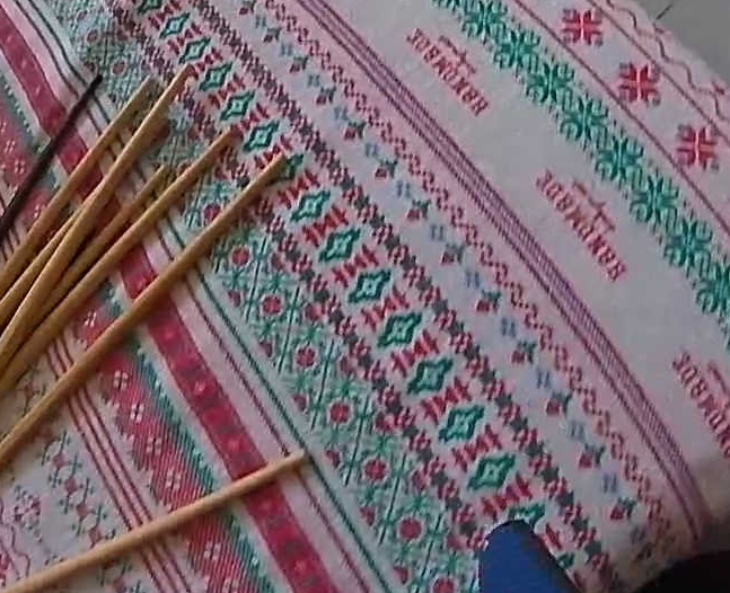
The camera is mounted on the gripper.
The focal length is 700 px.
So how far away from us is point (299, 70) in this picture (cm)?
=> 25.5
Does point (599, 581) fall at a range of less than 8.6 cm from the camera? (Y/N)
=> N.
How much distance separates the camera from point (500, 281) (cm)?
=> 22.0
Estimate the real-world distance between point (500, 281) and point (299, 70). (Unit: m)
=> 0.110
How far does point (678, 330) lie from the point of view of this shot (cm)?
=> 20.3
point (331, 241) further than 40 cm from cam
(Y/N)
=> N.
